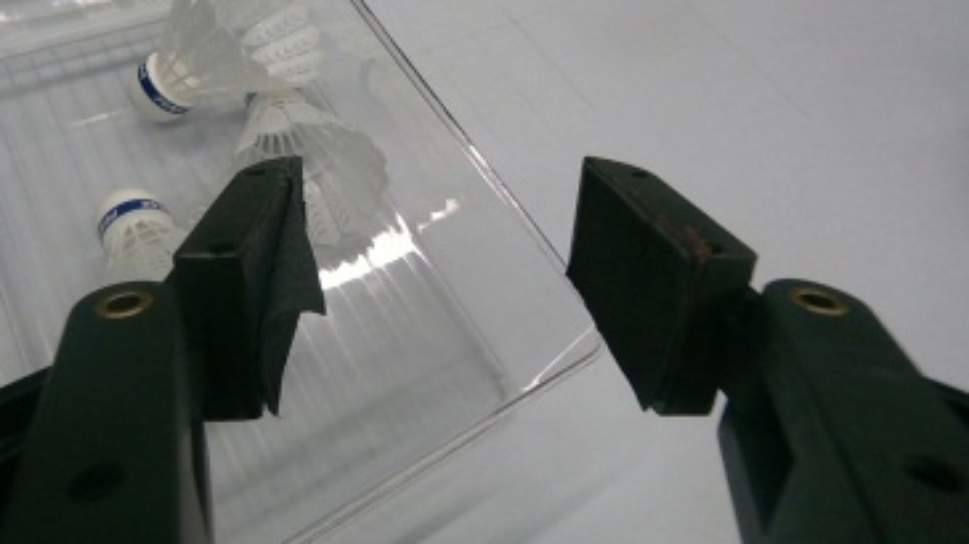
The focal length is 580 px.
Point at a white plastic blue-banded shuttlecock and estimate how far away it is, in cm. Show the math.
Location: (237, 46)
Edge pixels: (172, 17), (310, 77)
Apparent size = √((310 - 172)² + (77 - 17)²) = 150 px
Physical size ≈ 5.5 cm
Distance from the camera = focal length × physical size / apparent size = 580 × 5.5 / 150 = 21.3 cm
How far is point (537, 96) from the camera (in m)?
0.30
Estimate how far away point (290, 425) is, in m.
0.21
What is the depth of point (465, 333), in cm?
23.3
